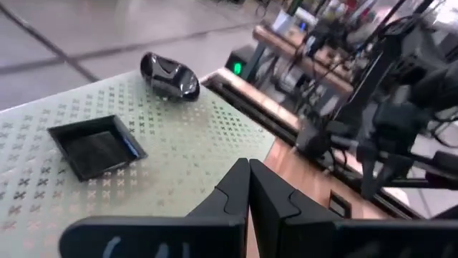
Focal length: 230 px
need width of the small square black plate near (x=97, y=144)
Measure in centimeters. 5.7
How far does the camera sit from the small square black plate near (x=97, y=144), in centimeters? 21.0
